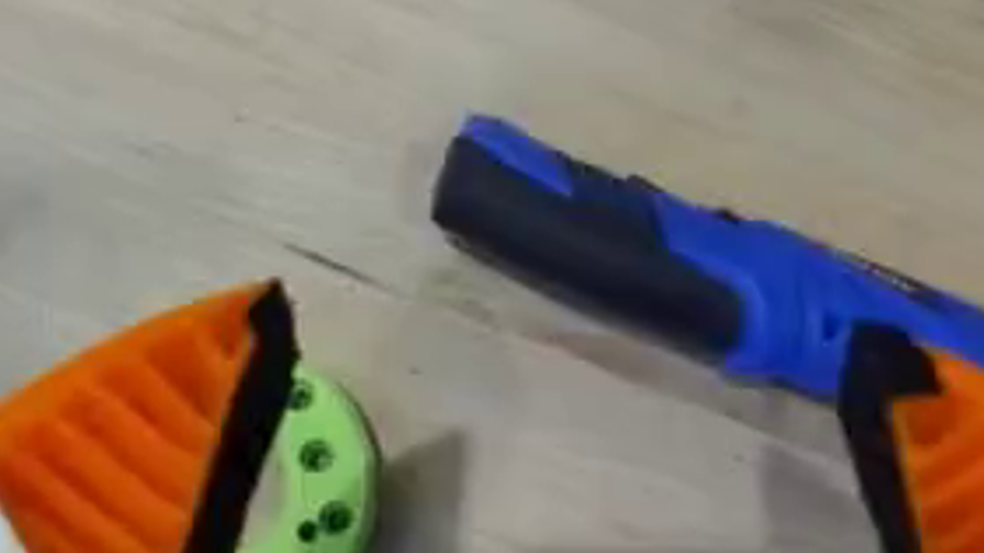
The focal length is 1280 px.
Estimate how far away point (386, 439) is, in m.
0.40
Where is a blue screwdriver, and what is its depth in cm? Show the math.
Pixel: (758, 285)
Endpoints: (726, 374), (786, 228)
Size in the image = sqrt((786 - 726)**2 + (374 - 228)**2) = 158 px
Actual size ~ 4.7 cm
Depth = focal length * actual size / size in the image = 1280 * 4.7 / 158 = 38.1 cm
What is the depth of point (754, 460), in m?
0.40
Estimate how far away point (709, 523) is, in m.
0.40
